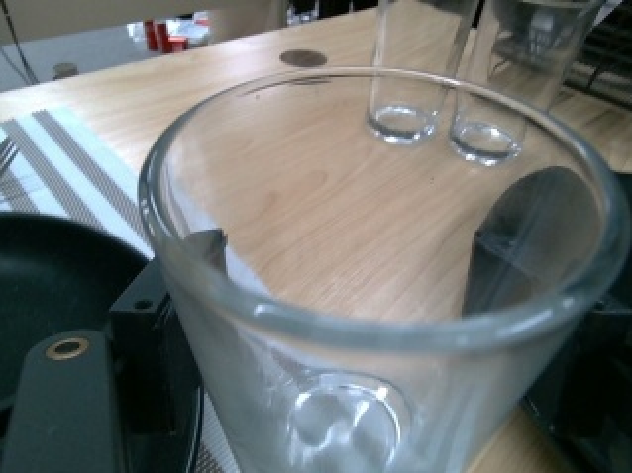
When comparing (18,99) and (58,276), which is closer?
(58,276)

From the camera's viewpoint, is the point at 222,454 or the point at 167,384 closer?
the point at 167,384

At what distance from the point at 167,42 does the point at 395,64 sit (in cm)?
218.3

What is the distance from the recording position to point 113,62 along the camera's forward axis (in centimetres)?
195.5

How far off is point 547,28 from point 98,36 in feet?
8.086

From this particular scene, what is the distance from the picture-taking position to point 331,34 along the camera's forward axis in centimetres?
49.7

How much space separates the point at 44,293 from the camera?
18.8 cm

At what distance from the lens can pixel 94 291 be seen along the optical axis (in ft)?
0.608

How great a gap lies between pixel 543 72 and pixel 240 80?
249 millimetres

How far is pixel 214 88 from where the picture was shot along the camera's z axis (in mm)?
376

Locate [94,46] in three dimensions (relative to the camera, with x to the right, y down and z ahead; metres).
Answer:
(-1.082, -0.927, 2.061)

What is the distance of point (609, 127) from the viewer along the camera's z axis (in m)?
0.365

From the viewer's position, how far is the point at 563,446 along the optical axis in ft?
0.509

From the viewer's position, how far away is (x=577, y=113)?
0.380 metres

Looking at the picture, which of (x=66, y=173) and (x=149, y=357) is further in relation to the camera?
(x=66, y=173)

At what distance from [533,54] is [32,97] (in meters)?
0.369

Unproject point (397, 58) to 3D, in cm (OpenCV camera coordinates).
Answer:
(5.2, -11.5, 27.8)

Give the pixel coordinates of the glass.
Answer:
(306, 327)
